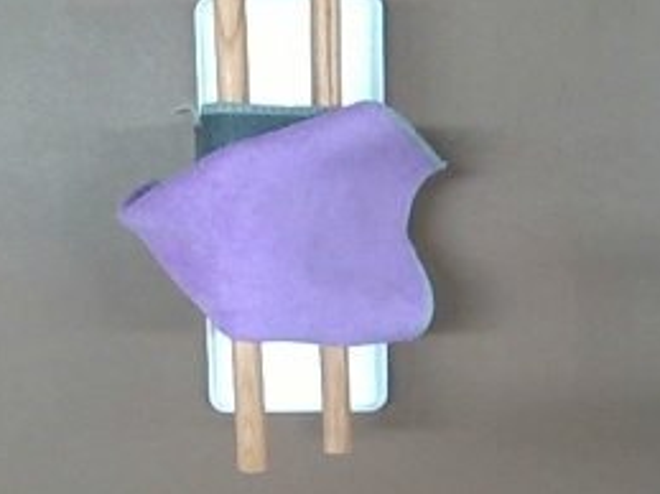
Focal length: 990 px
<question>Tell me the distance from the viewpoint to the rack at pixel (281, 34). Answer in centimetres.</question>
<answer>Estimated at 56.9 centimetres.</answer>
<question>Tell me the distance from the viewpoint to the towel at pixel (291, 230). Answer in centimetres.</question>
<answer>Estimated at 45.0 centimetres.</answer>
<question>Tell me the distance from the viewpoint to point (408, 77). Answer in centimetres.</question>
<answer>Estimated at 57.4 centimetres.</answer>
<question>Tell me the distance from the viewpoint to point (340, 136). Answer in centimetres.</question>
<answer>Estimated at 45.5 centimetres.</answer>
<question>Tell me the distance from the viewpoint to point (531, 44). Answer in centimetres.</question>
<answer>Estimated at 56.9 centimetres.</answer>
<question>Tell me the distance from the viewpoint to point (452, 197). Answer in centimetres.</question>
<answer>Estimated at 57.7 centimetres.</answer>
